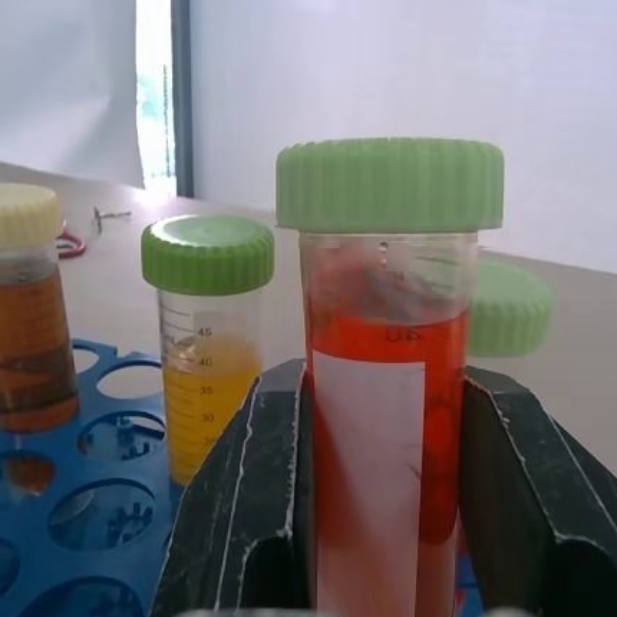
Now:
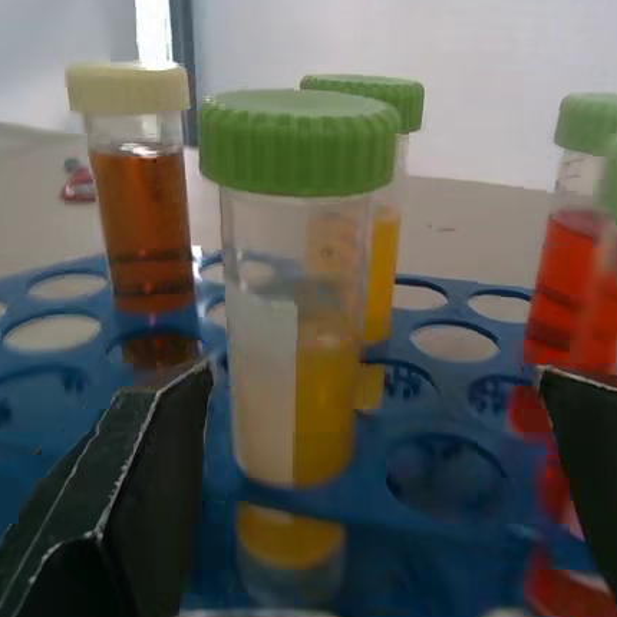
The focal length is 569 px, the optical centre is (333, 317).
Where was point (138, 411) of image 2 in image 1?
on the gripper
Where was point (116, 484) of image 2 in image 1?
on the gripper
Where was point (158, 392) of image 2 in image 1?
on the gripper
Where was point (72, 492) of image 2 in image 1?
on the gripper
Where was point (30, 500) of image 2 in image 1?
on the gripper
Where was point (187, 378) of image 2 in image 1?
on the gripper
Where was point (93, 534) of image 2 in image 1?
on the gripper
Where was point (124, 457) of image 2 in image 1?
on the gripper
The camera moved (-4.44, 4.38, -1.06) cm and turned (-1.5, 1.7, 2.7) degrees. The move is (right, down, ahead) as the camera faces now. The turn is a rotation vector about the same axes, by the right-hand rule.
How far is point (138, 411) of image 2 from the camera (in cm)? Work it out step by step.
Same point in image 1: it moves with the camera, so can't triangulate
Depth by eye: about 7.1 cm
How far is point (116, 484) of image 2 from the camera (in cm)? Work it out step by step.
Same point in image 1: it moves with the camera, so can't triangulate
Depth by eye: about 6.1 cm
